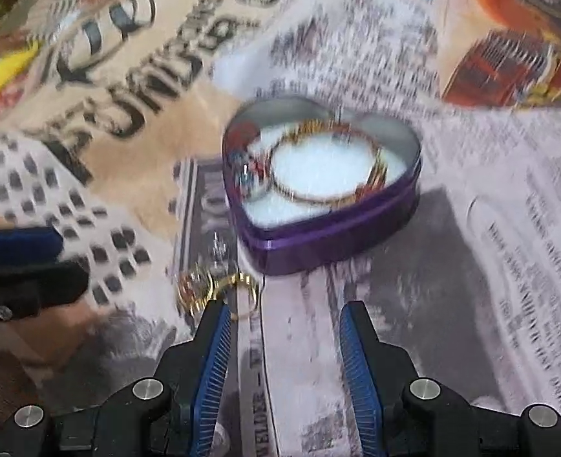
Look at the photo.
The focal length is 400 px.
(1) Work out how far the spot at pixel 121,321 is from the spot at pixel 390,362. (in millimetres) No need to be exact.
Solution: 123 mm.
(2) Could you tell me how far apart the spot at pixel 53,313 and the spot at pixel 220,97 really are (millimetres)? No need to be exact.
Solution: 168 mm.
(3) Depth of the spot at pixel 220,97 from the viewer (millimetres)? No need to be exact.
Solution: 249 mm.
